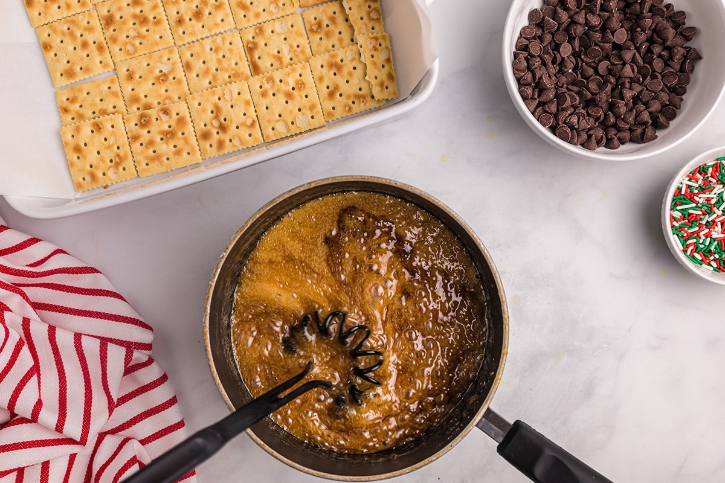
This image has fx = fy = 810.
the caramel sauce near (373, 294) width estimate: 17.5 centimetres
the saltine cracker near (286, 101) depth value: 62.8 centimetres
width across the saltine cracker near (286, 101): 4.9 centimetres
